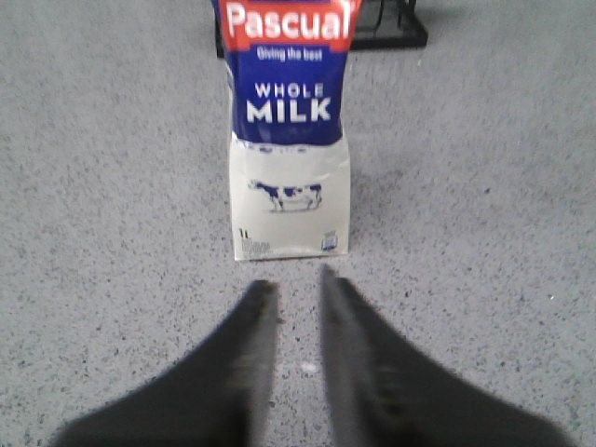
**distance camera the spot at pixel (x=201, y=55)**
Around 484 millimeters.

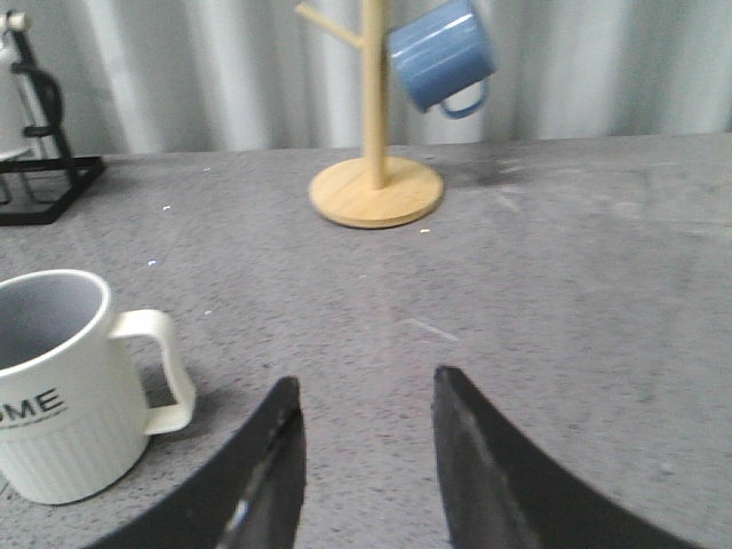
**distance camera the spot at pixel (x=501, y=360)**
Around 348 millimeters.

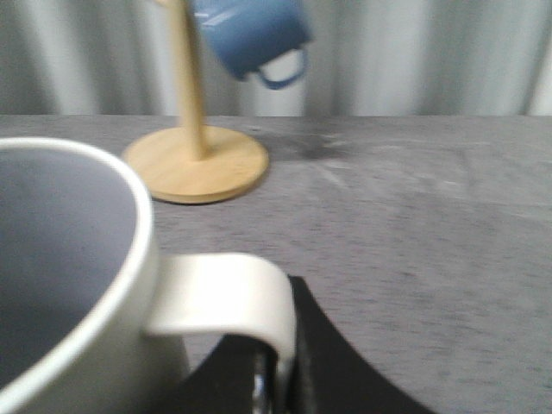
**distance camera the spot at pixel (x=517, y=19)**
Around 467 millimeters.

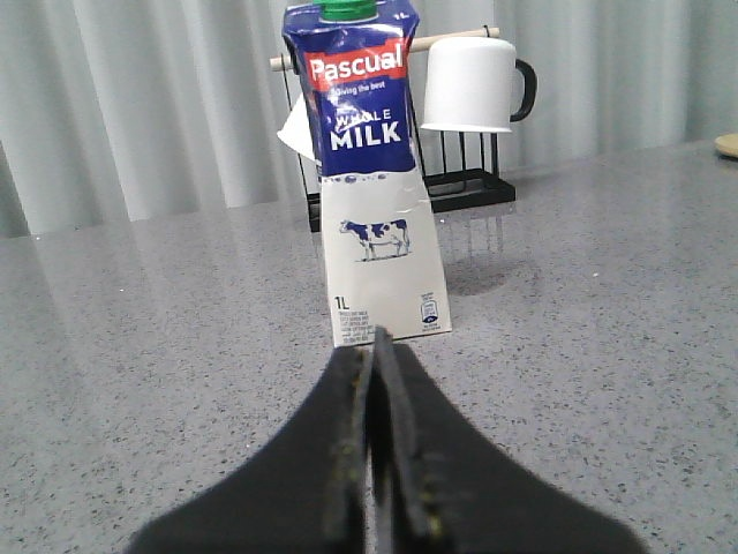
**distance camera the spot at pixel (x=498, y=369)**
Around 309 millimeters.

